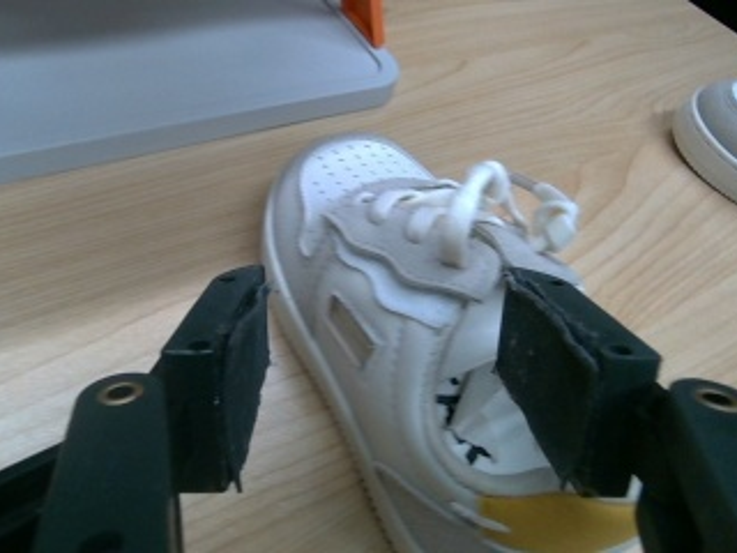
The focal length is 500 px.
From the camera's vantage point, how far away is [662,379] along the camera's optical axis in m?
0.200

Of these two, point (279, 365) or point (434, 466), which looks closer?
point (434, 466)

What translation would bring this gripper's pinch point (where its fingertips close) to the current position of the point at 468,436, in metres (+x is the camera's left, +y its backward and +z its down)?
(-0.023, -0.016, 0.034)

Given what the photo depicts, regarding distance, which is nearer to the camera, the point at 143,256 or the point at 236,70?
the point at 143,256

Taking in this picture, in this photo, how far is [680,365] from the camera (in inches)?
8.12

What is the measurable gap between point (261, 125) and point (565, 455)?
7.54 inches

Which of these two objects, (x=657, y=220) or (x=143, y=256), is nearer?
(x=143, y=256)

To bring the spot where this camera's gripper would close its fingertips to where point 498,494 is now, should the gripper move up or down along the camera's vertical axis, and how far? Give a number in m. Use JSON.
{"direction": "down", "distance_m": 0.034}

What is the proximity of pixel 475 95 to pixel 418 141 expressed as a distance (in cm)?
6.0

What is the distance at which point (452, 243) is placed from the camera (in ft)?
0.327

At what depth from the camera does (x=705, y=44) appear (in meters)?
0.396

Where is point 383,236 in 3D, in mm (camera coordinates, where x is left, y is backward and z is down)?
(-4, -132, -11)

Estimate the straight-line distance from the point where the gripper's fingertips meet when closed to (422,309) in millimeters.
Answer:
11

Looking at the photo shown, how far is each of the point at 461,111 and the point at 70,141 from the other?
0.623 feet

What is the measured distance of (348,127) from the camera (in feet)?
0.793

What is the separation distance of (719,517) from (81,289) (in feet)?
0.571

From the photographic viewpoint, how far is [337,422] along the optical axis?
0.524 ft

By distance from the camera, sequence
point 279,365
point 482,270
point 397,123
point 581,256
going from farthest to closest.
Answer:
point 397,123 → point 581,256 → point 279,365 → point 482,270

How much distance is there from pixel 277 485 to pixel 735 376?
0.187 meters

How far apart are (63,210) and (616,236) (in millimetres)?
239

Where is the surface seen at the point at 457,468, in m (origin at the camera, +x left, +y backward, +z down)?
(-0.019, -0.108, 0.041)

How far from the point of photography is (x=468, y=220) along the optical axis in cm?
9.6

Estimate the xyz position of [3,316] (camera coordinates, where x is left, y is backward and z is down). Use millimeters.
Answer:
(117, -151, 13)

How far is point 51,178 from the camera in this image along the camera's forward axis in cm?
18.5

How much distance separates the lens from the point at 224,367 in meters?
0.072

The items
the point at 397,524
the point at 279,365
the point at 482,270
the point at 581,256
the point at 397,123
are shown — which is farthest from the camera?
the point at 397,123

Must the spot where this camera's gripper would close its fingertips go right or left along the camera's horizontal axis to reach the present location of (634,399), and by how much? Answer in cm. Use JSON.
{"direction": "right", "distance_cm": 3.5}
